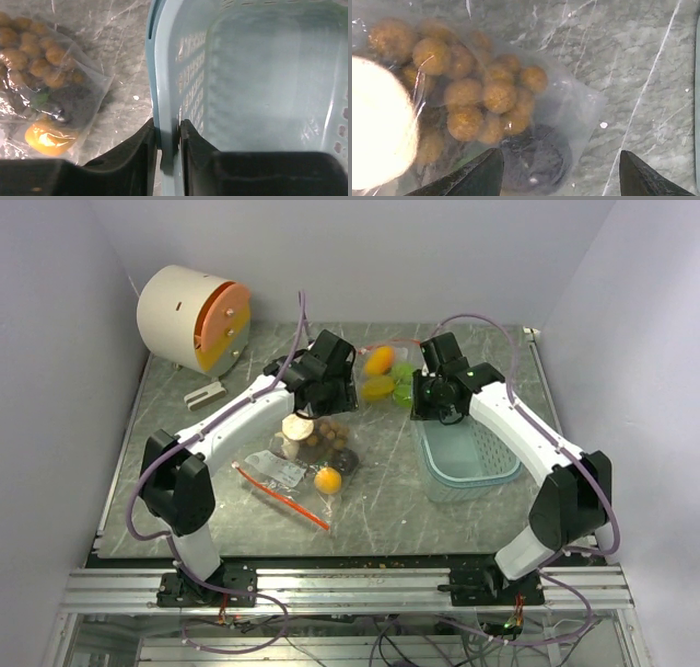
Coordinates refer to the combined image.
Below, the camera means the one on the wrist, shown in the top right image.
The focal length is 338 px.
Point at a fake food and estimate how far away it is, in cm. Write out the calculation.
Position in the image: (476, 88)
Opposite edges: (445, 92), (482, 92)
Size in pixels = 482 − 445 = 37 px
Actual size ≈ 2.2 cm
Depth = focal length × actual size / size in pixels = 338 × 2.2 / 37 = 20.1 cm
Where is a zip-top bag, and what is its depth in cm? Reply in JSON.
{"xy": [570, 101], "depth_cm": 31.7}
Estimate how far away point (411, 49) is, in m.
0.189
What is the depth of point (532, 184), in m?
0.252
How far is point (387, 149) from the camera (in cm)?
18.7
